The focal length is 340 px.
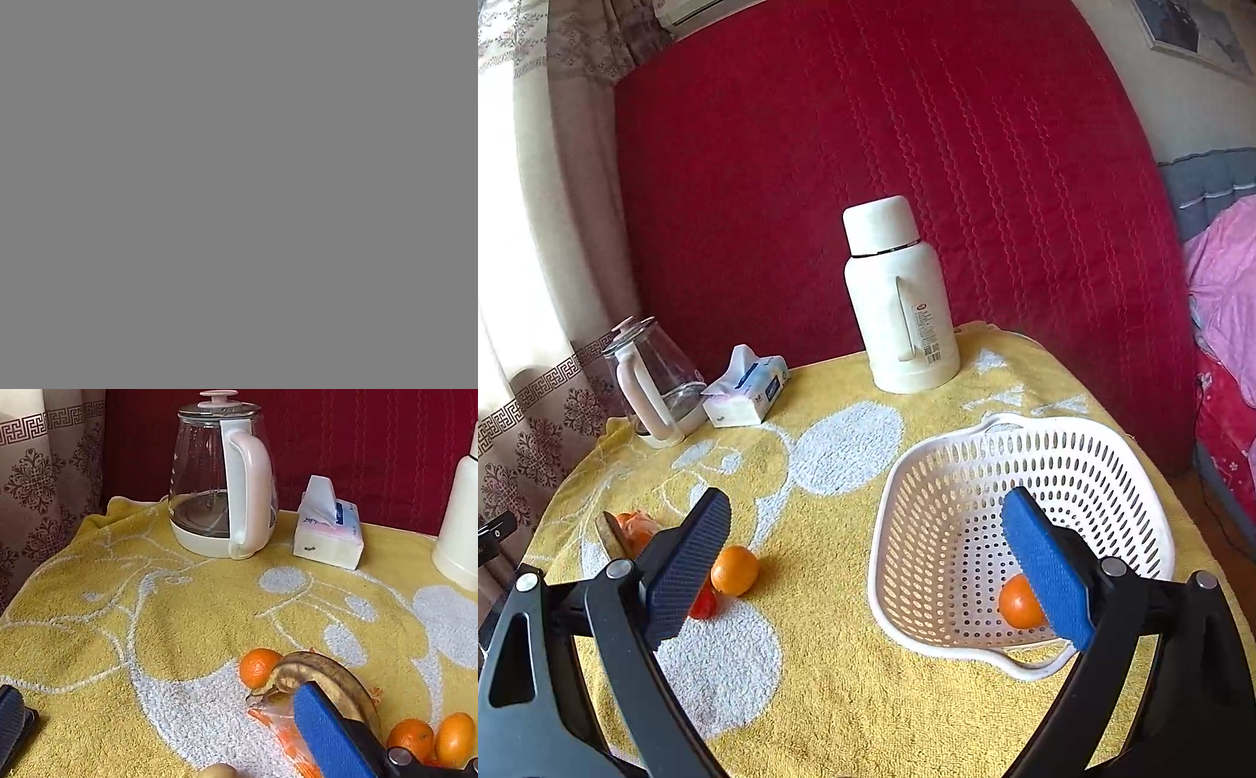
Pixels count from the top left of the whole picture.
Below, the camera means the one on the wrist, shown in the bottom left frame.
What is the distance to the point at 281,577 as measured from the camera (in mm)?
412

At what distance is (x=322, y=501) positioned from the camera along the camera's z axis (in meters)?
0.483

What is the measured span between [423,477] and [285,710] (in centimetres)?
93.9

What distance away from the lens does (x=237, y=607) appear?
0.349 metres

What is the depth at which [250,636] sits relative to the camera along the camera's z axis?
32.2 cm

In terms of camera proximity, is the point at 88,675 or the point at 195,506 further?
the point at 195,506

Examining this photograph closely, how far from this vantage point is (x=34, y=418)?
0.535 m

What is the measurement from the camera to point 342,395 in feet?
2.748

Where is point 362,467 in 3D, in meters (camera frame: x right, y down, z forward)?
(0.376, -0.331, 0.908)

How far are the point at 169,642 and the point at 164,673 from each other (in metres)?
0.037

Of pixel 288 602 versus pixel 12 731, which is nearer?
pixel 12 731

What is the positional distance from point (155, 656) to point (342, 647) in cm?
18.0

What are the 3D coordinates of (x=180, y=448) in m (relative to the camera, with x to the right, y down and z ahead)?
(-0.067, -0.169, 0.396)

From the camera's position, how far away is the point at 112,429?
956mm

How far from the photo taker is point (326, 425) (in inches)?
34.60

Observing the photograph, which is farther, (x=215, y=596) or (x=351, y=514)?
(x=351, y=514)

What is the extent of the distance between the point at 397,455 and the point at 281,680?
90.6 cm
